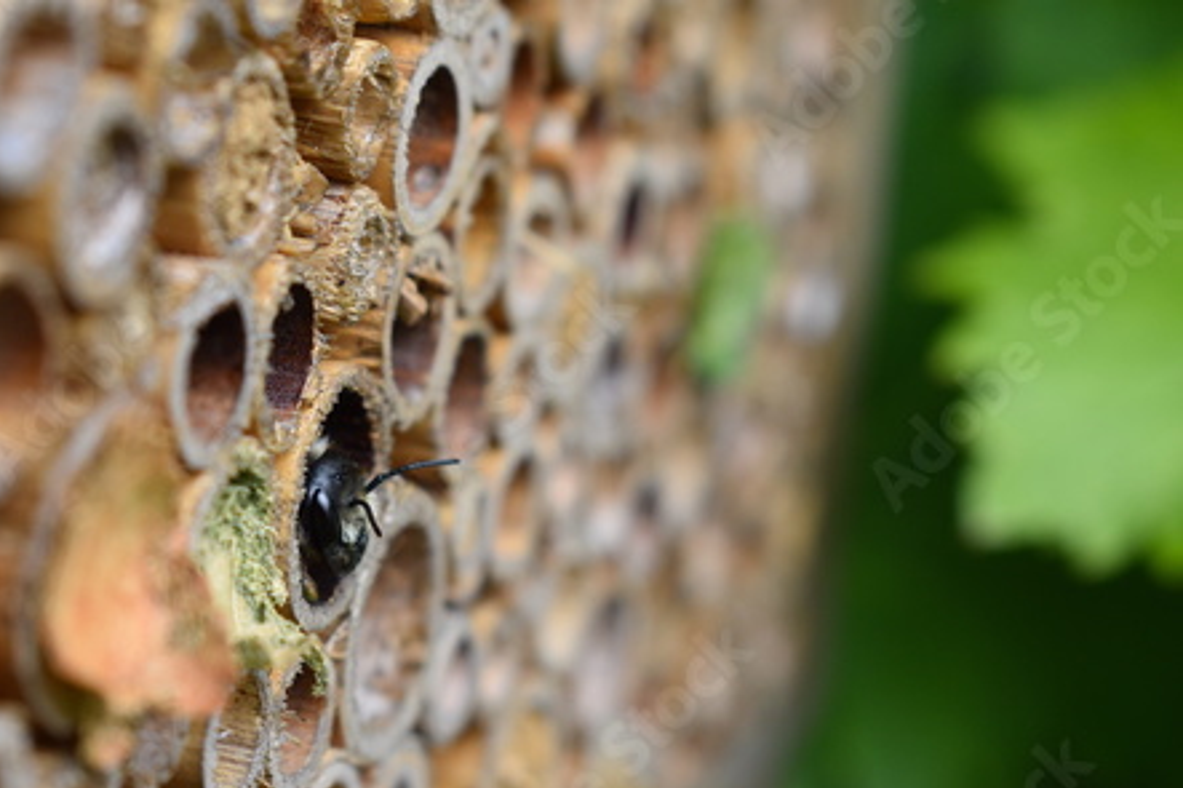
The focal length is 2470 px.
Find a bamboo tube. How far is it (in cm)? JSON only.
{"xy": [121, 578], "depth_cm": 7.6}
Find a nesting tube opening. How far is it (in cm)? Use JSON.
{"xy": [391, 639], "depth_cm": 9.8}
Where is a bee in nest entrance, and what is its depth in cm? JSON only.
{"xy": [340, 516], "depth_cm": 8.9}
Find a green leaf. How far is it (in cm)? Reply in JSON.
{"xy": [727, 300], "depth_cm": 13.6}
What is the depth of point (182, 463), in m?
0.08
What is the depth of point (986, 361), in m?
0.14
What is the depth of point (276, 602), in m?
0.09
